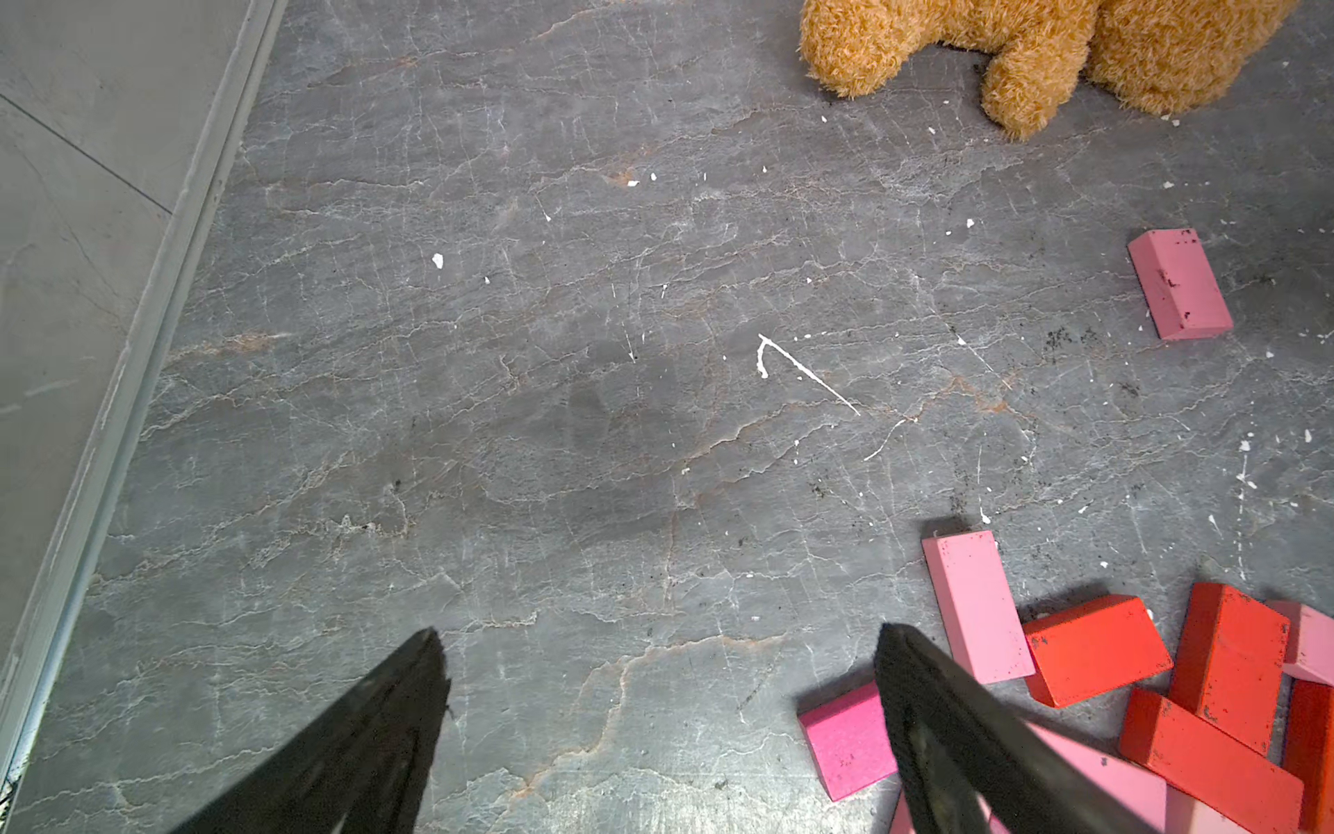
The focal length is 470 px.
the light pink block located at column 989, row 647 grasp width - 32 mm
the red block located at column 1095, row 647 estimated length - 59 mm
